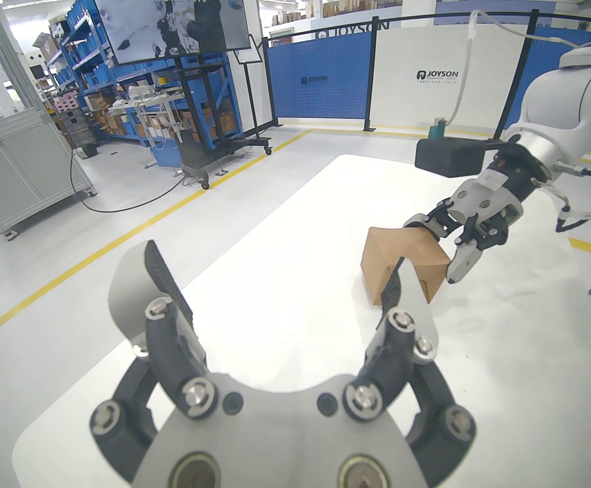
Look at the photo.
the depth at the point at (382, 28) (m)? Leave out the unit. 2.23
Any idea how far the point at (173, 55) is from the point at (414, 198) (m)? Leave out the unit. 2.16
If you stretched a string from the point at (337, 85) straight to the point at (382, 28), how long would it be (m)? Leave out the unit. 0.73
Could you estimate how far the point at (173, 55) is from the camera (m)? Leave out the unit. 1.66
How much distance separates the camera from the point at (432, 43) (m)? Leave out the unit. 2.03
